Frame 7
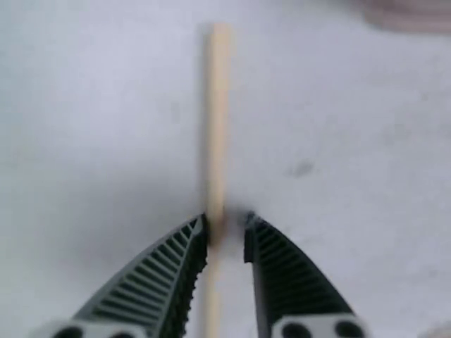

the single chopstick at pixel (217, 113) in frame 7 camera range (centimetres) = 11.2
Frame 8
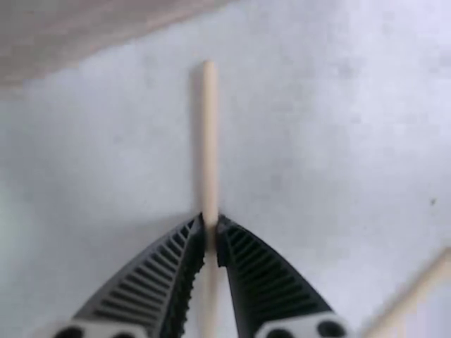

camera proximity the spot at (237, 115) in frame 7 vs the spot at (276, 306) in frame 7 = spot at (276, 306) in frame 7
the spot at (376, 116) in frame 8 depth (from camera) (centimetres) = 11.1
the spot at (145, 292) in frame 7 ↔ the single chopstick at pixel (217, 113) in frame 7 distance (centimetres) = 6.2
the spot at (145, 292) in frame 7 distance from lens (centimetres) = 8.9
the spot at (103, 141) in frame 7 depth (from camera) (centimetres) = 11.4
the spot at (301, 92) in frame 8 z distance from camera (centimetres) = 11.1
